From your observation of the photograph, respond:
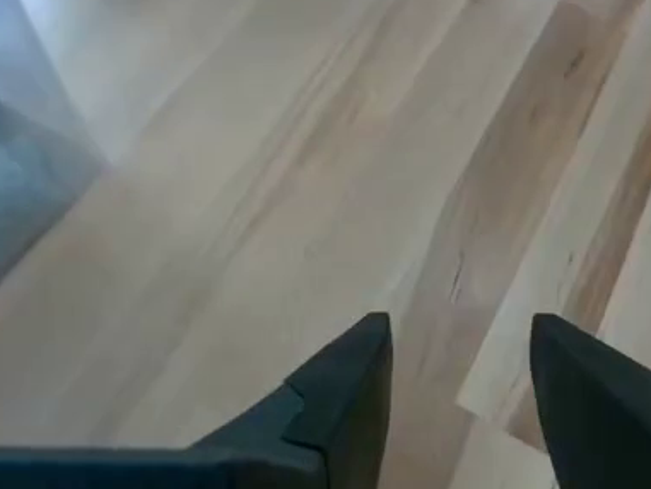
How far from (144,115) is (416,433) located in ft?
0.604

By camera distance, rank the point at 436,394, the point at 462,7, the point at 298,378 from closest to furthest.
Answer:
the point at 298,378 < the point at 436,394 < the point at 462,7

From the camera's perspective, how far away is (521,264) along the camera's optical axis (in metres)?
0.242

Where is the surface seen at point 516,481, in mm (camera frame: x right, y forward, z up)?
(76, 211, -95)

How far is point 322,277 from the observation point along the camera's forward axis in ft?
0.789

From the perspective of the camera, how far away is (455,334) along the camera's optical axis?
23.1 cm

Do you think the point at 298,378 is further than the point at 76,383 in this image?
No

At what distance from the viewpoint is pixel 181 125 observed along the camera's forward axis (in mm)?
265

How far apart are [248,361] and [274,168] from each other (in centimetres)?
8.7

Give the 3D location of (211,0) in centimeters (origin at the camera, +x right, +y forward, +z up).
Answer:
(-5.6, 29.0, 12.2)

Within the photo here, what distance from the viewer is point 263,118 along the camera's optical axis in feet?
0.876

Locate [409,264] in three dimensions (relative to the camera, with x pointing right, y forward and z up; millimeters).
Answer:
(37, 243, -9)

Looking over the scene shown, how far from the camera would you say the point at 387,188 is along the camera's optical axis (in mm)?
255

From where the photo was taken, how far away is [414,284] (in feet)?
0.785

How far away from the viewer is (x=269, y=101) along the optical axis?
27.0 cm

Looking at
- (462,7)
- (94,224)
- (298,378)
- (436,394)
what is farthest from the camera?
(462,7)

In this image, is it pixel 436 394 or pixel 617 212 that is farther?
pixel 617 212

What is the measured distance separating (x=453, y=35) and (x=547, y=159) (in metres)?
0.085

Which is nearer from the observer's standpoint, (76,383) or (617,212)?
(76,383)

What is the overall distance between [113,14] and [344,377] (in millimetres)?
266

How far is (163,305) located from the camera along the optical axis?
0.237 m

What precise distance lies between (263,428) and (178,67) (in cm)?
24.4

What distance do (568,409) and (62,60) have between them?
0.274m
